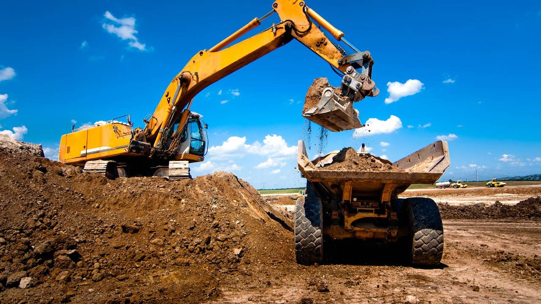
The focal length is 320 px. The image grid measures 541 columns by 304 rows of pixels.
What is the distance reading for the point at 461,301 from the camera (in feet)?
11.2

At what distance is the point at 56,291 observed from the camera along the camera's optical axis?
3.70 metres

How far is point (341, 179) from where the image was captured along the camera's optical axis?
4.57m

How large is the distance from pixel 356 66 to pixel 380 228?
3.17m

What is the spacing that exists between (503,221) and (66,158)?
53.0 ft

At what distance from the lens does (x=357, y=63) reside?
628 cm

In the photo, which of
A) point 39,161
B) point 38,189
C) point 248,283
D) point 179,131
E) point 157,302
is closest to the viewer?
point 157,302

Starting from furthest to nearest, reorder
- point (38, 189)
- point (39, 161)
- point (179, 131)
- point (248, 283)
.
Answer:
1. point (179, 131)
2. point (39, 161)
3. point (38, 189)
4. point (248, 283)

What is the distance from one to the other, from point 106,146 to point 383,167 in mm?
9178

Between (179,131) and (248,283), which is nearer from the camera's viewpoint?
(248,283)

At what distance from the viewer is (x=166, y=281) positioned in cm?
421

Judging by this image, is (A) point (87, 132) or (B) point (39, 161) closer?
(B) point (39, 161)

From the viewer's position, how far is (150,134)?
34.4 feet

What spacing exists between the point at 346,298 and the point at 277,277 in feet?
4.07

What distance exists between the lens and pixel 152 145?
34.9ft

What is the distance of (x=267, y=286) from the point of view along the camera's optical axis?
408 centimetres

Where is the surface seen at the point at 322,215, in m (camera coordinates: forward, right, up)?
(5.12, 0.84, -1.02)

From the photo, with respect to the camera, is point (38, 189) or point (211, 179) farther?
point (211, 179)

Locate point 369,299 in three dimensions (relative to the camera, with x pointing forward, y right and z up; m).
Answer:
(3.51, 1.09, -1.63)

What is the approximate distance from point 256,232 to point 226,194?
7.59 feet

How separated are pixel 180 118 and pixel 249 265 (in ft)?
22.9

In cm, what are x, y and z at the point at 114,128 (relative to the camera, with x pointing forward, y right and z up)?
(1062, -522, 80)

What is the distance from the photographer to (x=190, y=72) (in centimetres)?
983
